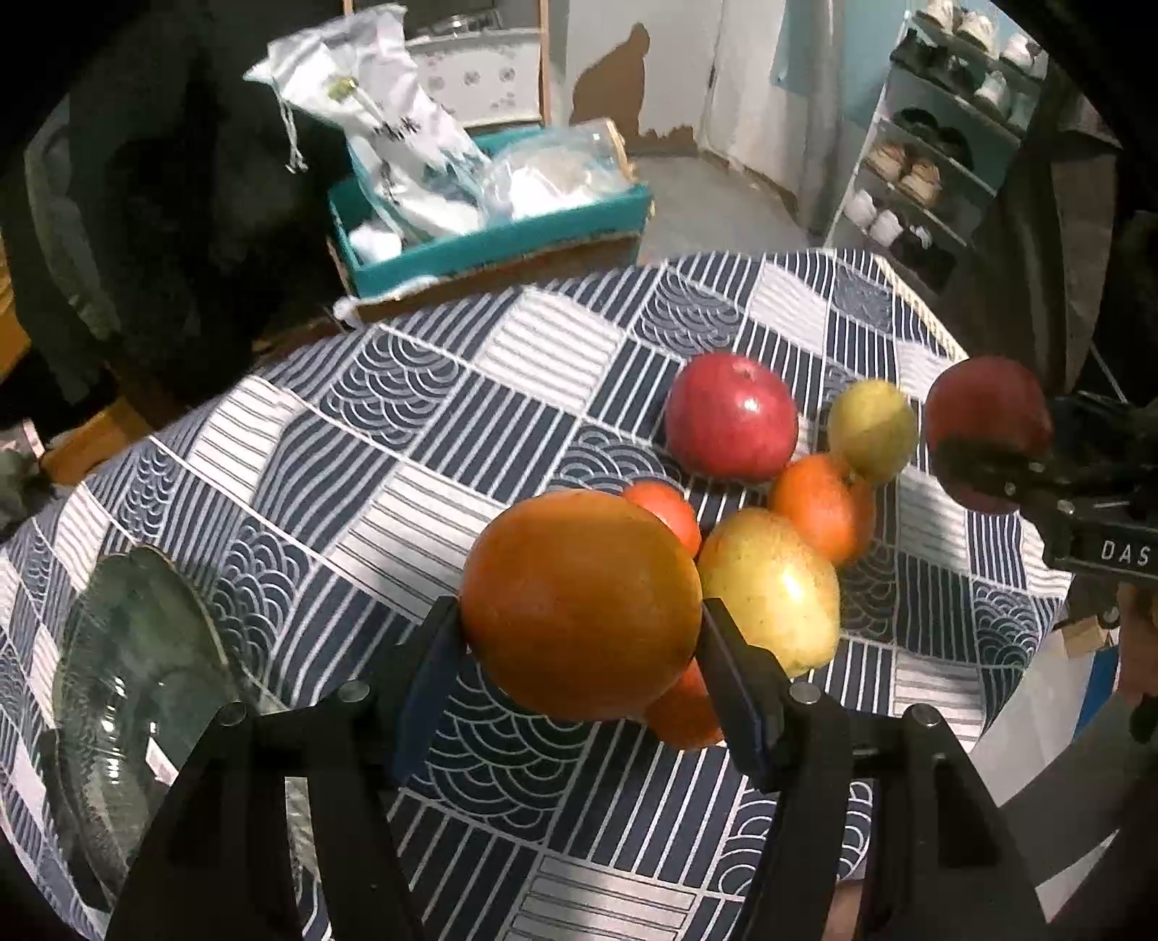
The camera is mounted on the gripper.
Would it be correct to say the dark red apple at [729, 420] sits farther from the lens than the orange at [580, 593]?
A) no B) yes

B

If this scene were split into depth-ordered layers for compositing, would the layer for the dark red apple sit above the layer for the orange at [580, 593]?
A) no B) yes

A

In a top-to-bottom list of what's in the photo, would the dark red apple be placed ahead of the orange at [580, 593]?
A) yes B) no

A

